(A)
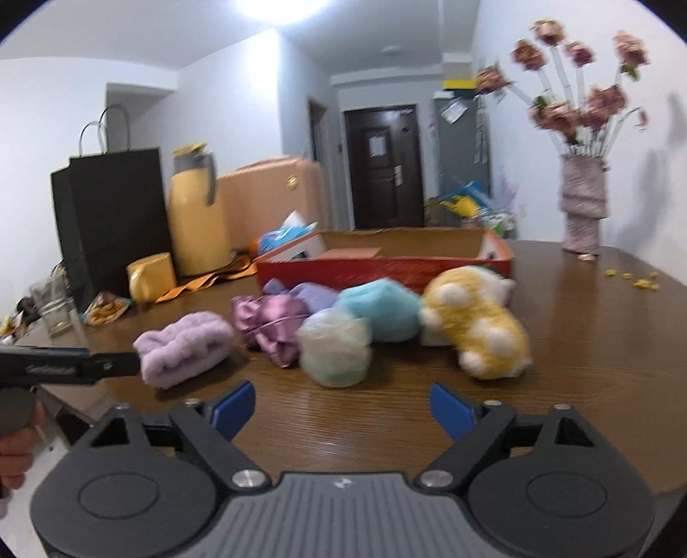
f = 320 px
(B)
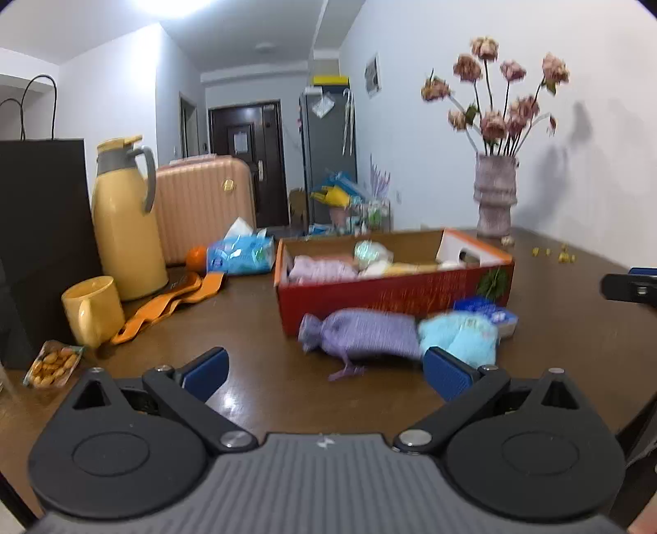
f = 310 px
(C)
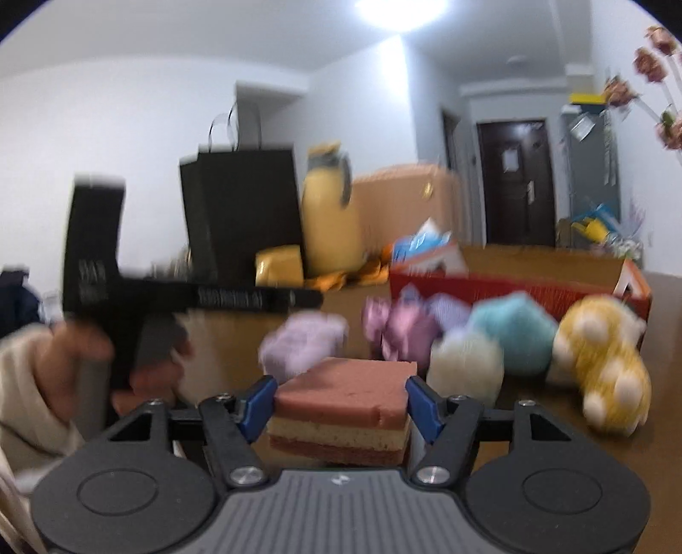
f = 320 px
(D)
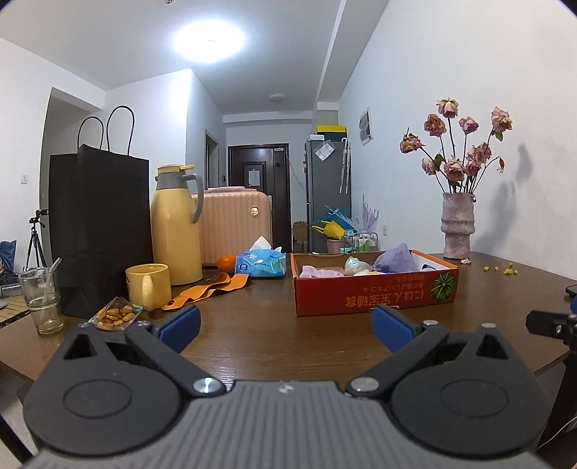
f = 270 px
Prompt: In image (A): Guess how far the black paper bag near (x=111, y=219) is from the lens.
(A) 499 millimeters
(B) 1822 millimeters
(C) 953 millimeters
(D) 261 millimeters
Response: (A) 499 millimeters

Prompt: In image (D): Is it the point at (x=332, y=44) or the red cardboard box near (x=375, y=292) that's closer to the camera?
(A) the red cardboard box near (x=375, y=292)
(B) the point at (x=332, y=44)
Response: (A) the red cardboard box near (x=375, y=292)

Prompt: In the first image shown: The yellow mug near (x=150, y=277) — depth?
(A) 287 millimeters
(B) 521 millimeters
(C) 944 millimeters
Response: (B) 521 millimeters

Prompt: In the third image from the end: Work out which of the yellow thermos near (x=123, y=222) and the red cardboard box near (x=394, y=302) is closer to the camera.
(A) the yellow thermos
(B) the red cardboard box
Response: (B) the red cardboard box

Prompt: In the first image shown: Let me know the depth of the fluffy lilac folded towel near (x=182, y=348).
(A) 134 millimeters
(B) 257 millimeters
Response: (B) 257 millimeters

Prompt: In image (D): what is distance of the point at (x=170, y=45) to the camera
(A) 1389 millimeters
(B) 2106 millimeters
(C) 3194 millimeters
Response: (B) 2106 millimeters

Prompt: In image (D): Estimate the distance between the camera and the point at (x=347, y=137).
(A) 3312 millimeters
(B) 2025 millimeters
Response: (A) 3312 millimeters

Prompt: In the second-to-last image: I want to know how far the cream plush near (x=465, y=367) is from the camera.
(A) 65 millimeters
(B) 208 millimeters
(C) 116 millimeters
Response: (B) 208 millimeters

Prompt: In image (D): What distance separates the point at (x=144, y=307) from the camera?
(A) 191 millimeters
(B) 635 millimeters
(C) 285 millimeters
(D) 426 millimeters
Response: (D) 426 millimeters

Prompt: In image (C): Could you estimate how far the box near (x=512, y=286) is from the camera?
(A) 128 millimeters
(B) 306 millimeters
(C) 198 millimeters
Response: (B) 306 millimeters

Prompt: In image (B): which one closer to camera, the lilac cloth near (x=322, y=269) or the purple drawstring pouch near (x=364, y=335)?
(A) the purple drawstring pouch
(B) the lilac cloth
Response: (A) the purple drawstring pouch

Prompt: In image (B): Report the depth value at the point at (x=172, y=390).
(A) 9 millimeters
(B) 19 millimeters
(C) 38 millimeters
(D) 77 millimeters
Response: (D) 77 millimeters

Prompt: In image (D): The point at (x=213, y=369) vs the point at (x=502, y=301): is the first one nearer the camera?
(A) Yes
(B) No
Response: (A) Yes

